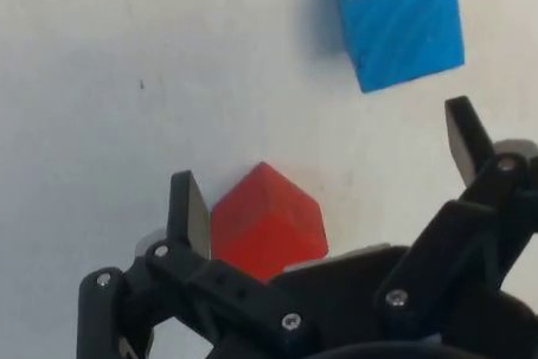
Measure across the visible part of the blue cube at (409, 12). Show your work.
Real size ≈ 5.1 cm
Endpoints: (341, 27), (458, 2)
Size in the image = √((458 - 341)² + (27 - 2)²) = 120 px
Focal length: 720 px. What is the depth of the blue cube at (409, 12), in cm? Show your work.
Depth = focal length × real size / size in the image = 720 × 5.1 / 120 = 30.6 cm
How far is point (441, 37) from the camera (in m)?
0.33
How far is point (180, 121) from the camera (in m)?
0.41
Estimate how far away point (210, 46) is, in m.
0.38
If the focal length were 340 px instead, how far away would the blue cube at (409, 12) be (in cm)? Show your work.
Depth = focal length × real size / size in the image = 340 × 5.1 / 120 = 14.4 cm
